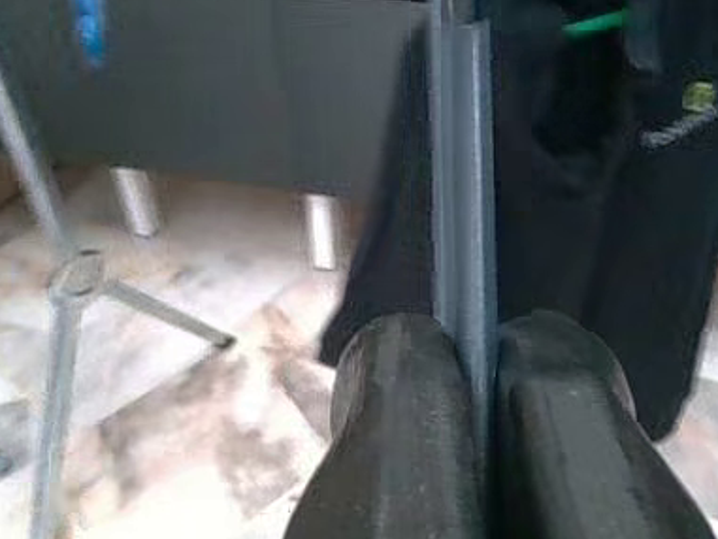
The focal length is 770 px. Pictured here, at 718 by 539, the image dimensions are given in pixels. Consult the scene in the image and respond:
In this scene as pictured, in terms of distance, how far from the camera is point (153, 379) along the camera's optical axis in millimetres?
1199

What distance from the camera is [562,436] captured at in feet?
0.218

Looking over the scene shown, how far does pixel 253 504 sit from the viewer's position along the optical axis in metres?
1.002

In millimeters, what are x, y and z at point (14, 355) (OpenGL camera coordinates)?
(-547, -138, -1264)

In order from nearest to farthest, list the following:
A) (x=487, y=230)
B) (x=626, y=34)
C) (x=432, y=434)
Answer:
(x=432, y=434) → (x=487, y=230) → (x=626, y=34)

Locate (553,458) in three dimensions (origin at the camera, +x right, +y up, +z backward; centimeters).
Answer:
(1.7, -1.6, -6.5)

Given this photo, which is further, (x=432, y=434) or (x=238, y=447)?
(x=238, y=447)

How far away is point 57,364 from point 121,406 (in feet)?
0.775

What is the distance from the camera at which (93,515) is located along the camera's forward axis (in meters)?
1.011

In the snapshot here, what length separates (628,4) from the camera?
0.461m

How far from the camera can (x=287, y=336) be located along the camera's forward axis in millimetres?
1256

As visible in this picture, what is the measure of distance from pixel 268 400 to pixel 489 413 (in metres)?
1.094

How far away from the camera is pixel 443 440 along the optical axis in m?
0.067

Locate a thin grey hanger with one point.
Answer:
(464,132)

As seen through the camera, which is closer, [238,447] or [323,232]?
[238,447]

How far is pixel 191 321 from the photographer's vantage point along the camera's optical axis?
1.147 m

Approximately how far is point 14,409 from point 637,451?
1.239m
